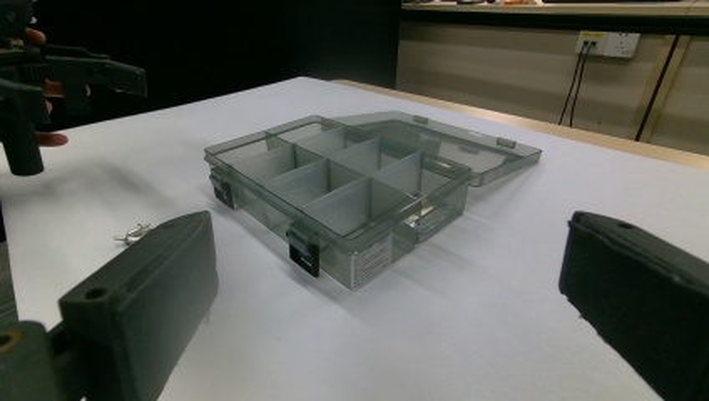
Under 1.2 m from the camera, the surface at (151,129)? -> Yes.
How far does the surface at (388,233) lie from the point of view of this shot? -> ~0.218 m.
